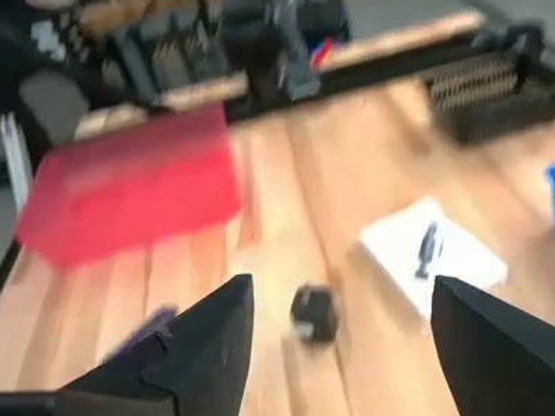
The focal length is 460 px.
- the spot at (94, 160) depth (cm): 66.7
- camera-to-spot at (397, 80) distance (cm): 70.4
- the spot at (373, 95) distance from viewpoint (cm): 69.2
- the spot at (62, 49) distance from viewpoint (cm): 170.3
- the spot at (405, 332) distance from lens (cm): 37.1
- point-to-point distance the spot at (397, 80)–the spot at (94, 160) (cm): 46.5
